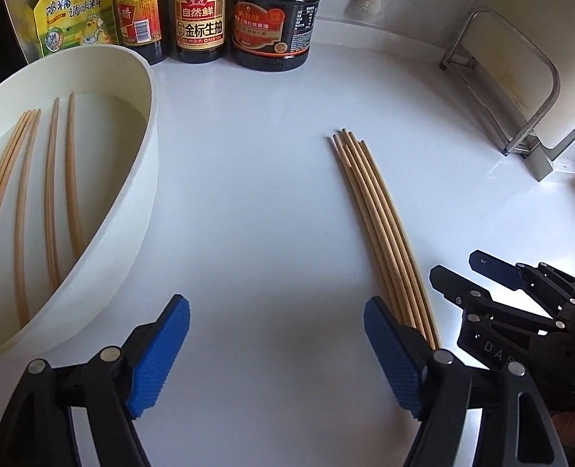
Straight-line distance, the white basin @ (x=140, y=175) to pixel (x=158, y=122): 147 mm.
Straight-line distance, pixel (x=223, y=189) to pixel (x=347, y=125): 149 mm.
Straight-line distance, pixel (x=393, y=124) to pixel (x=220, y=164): 203 mm.
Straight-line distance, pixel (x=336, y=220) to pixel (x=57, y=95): 323 mm.
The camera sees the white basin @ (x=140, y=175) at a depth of 128 mm.
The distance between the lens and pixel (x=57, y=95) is 201 mm.
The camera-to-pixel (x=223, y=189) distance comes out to 219 mm.
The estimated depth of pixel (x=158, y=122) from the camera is 240 mm.
